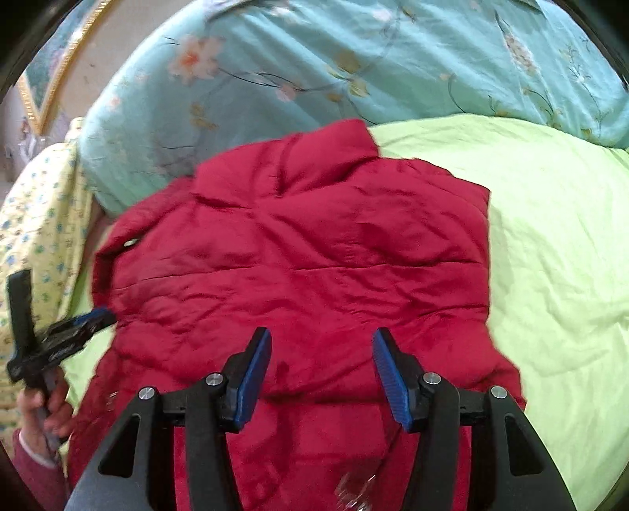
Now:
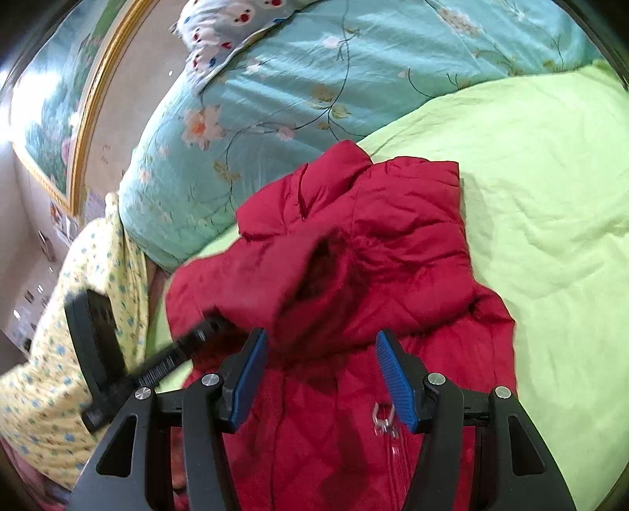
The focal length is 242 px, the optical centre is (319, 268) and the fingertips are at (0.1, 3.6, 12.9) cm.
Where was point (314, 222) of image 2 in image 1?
[295, 206]
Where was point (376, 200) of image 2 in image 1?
[399, 206]
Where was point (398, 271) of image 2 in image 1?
[402, 308]
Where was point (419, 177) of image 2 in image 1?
[453, 194]
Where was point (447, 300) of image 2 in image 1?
[461, 366]
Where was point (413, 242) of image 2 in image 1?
[431, 278]
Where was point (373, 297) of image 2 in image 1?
[365, 332]
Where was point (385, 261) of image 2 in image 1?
[387, 290]
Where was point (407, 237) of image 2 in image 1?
[426, 269]
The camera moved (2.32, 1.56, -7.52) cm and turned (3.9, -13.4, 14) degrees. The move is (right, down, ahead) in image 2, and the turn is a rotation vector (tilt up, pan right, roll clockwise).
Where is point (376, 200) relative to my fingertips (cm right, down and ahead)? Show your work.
Same point in image 1: (399, 206)
Lens distortion: small
Corrected for the turn = (399, 206) rotated by (-3.9, 13.4, -14) degrees = (448, 192)
Disparity in x = 448 − 376 = 72 px
Pixels from centre = 448 − 319 = 129 px
Depth = (focal length × move right − pixels from centre × move ahead) ÷ disparity = (242 × 2.32 − 129 × (-7.52)) ÷ 72 = (561.44 − (-970.08)) ÷ 72 = 1531.52 ÷ 72 = 21.3 cm
Right of the camera ≈ 5.3 cm
Down from the camera ≈ -6.3 cm
Offset = (right, down, depth) − fingertips = (5.3, -6.3, 21.3) − (0.1, 3.6, 12.9) = (5.2, -9.9, 8.4) cm
Between the fingers? no
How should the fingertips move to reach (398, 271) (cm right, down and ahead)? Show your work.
Same point in image 1: (402, 308)
Lens distortion: small
Corrected for the turn = (402, 308) rotated by (-3.9, 13.4, -14) degrees = (484, 299)
Disparity in x = 484 − 398 = 86 px
Pixels from centre = 484 − 319 = 165 px
Depth = (focal length × move right − pixels from centre × move ahead) ÷ disparity = (242 × 2.32 − 165 × (-7.52)) ÷ 86 = (561.44 − (-1240.8)) ÷ 86 = 1802.24 ÷ 86 = 21.0 cm
Right of the camera ≈ 7.1 cm
Down from the camera ≈ 0.2 cm
Offset = (right, down, depth) − fingertips = (7.1, 0.2, 21.0) − (0.1, 3.6, 12.9) = (7.0, -3.4, 8.1) cm
Between the fingers? no
